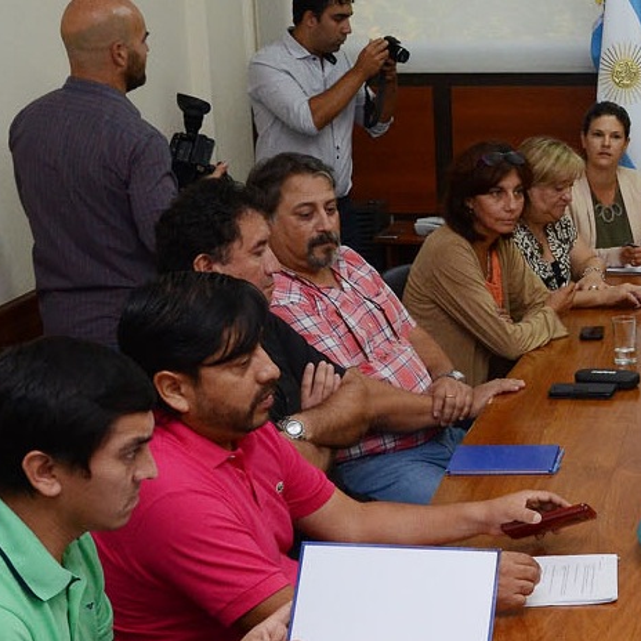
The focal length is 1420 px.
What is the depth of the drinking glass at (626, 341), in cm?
341.2
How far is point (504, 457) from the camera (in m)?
2.633
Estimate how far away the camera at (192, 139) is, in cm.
410.9
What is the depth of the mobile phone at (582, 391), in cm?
314.1
